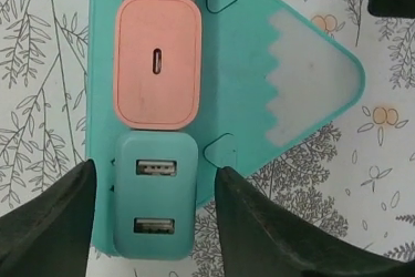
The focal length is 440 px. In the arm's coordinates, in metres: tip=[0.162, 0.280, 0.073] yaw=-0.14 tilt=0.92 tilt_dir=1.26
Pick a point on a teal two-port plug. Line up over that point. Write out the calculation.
Teal two-port plug: pixel (155, 193)
Where the gripper would land: (154, 174)
Offset right in the image ≈ -0.003 m
Offset up in the image ≈ -0.003 m
Image right, in the arm's axes = (cos(yaw), sin(yaw)) = (cos(-0.14), sin(-0.14)) = (0.990, -0.140)
Image up, in the arm's axes = (-sin(yaw), cos(yaw)) = (0.140, 0.990)
Move = offset right × image right + offset up × image up = -0.003 × (0.990, -0.140) + (-0.003) × (0.140, 0.990) = (-0.003, -0.003) m
Target = tip + move = (0.162, 0.280) + (-0.003, -0.003) = (0.159, 0.277) m
Length of the move = √((-0.003)² + (-0.003)²) = 0.004 m
Lined up to begin with (within 0.02 m)? 0.004 < 0.02, so yes
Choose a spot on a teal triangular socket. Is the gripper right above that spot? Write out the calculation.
Teal triangular socket: pixel (301, 76)
Where the gripper would land: (154, 174)
Offset right in the image ≈ 0.067 m
Offset up in the image ≈ 0.039 m
Image right, in the arm's axes = (cos(yaw), sin(yaw)) = (cos(-0.14), sin(-0.14)) = (0.990, -0.140)
Image up, in the arm's axes = (-sin(yaw), cos(yaw)) = (0.140, 0.990)
Move = offset right × image right + offset up × image up = 0.067 × (0.990, -0.140) + 0.039 × (0.140, 0.990) = (0.072, 0.029) m
Target = tip + move = (0.162, 0.280) + (0.072, 0.029) = (0.234, 0.309) m
Length of the move = √(0.072² + 0.029²) = 0.078 m
Lined up (within 0.02 m)? 0.078 ≥ 0.02, so no
